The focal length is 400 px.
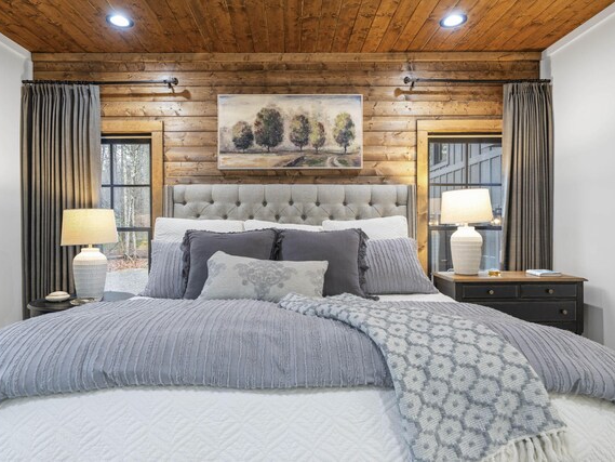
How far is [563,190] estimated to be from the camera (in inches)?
133

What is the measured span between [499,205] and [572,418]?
2765mm

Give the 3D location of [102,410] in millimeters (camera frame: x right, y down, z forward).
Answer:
(-581, 507, 1126)

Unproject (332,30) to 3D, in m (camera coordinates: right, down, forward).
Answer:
(0.19, -1.52, 3.08)

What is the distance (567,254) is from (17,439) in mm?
3684

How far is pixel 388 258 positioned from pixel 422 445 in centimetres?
165

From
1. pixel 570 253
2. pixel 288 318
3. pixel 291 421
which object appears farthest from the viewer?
pixel 570 253

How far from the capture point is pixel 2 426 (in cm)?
110

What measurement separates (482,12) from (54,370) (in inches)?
127

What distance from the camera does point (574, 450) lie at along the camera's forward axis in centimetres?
111

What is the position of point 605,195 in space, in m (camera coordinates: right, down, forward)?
(2.13, -0.25, 2.95)

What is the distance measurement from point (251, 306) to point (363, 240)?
3.62 feet

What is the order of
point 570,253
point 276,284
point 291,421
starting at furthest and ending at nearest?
point 570,253 > point 276,284 > point 291,421

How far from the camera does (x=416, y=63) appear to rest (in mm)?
3522

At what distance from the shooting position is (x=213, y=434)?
1.09m

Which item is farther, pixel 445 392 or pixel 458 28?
pixel 458 28

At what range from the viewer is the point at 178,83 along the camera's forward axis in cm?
345

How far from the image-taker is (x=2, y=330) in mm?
1380

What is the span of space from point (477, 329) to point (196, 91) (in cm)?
303

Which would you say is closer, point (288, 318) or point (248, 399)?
point (248, 399)

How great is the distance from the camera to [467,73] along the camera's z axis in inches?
140

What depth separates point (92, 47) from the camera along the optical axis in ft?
10.8
